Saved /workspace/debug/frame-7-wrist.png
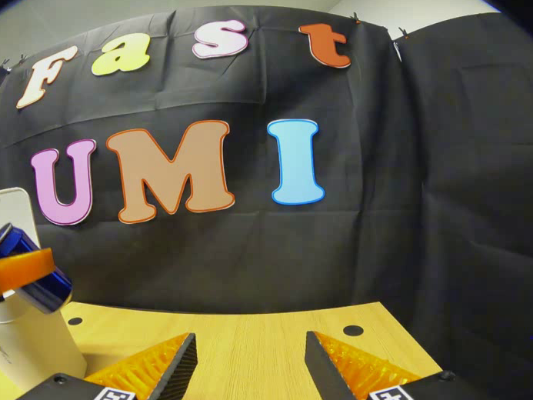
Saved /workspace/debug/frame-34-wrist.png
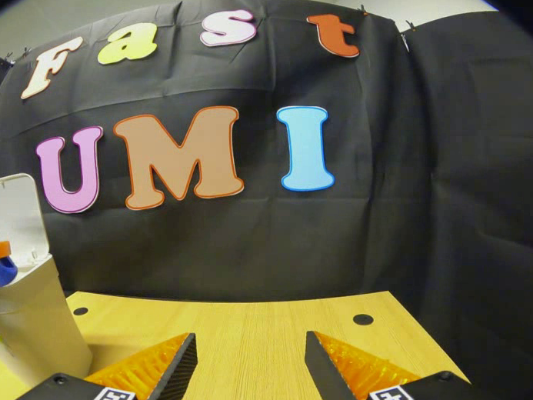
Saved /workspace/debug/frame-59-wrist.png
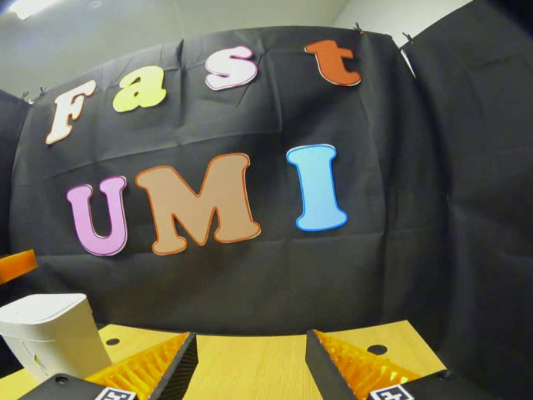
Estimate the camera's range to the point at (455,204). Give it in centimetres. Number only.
67.7
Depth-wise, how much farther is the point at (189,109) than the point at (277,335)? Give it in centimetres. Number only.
12.3
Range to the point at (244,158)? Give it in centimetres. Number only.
77.3
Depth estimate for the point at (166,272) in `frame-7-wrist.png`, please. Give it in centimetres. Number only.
69.8
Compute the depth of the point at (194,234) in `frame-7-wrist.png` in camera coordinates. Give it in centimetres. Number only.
70.6
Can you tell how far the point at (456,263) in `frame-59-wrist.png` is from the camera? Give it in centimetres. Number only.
65.3
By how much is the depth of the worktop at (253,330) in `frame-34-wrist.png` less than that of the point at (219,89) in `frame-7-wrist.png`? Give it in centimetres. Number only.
17.1
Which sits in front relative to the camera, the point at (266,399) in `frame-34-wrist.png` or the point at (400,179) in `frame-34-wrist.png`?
point at (266,399) in `frame-34-wrist.png`
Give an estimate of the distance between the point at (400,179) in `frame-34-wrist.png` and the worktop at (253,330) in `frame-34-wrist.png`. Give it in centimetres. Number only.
67.3
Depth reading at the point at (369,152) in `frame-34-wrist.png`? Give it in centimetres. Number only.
73.4
